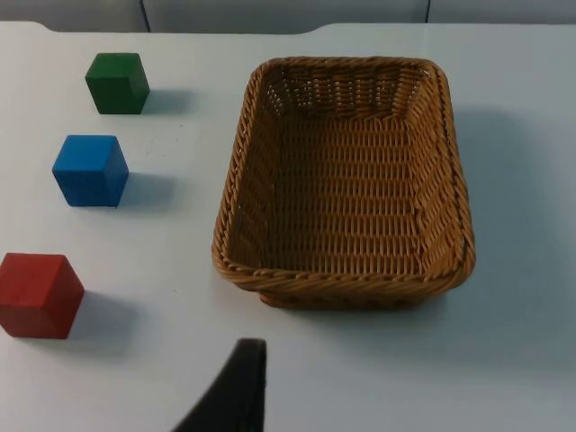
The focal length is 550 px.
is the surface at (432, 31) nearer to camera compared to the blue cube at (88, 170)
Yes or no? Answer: no
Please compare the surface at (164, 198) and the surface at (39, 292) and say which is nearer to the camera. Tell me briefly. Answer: The surface at (39, 292), I think.
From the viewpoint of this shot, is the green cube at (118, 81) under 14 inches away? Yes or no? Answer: no
